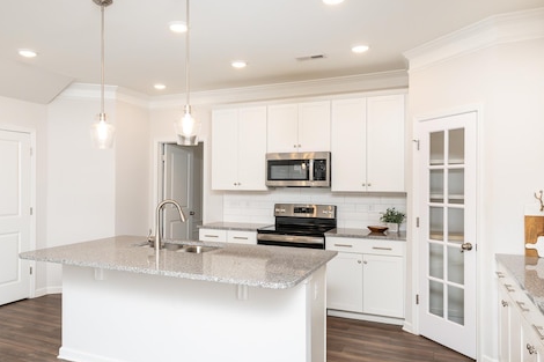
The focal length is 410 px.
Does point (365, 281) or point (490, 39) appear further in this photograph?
point (365, 281)

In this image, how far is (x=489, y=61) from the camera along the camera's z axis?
3272 millimetres

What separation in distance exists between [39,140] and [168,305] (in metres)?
3.24

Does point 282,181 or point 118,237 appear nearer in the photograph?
point 118,237

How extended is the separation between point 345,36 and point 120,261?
2.54 m

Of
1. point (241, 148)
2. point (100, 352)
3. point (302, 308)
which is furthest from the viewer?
point (241, 148)

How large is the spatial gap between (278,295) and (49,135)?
394 centimetres

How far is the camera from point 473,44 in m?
3.37

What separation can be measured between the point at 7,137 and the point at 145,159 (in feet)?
5.77

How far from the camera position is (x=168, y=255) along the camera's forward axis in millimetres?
2739

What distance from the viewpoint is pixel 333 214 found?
488 centimetres

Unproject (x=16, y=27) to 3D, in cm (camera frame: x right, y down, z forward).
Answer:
(-205, -124, 314)

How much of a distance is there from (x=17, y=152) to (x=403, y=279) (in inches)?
175

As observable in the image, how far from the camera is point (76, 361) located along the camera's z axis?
3040 millimetres

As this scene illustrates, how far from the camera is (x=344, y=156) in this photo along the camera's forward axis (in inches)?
178

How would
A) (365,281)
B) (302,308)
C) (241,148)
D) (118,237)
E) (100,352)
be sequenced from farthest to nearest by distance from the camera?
(241,148) > (365,281) > (118,237) > (100,352) > (302,308)

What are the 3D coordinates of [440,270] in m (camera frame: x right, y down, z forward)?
(1.44, 0.77, 3.64)

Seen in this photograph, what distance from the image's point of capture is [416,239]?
3.86 metres

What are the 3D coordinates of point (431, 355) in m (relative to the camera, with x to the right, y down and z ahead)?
(1.28, 1.42, 3.42)

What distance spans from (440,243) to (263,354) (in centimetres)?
193

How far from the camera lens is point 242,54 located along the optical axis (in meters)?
3.94

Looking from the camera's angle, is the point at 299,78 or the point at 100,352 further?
the point at 299,78

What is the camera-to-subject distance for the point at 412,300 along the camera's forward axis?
155 inches
